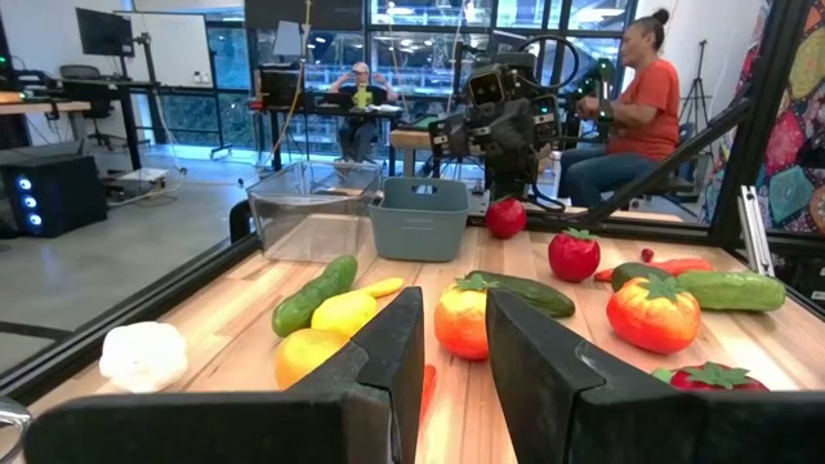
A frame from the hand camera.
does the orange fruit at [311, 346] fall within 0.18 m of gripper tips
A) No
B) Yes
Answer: A
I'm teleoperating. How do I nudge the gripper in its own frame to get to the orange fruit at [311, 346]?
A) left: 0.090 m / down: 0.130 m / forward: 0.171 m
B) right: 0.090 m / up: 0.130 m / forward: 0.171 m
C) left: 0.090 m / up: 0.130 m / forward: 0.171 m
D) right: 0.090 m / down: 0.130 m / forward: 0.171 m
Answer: A
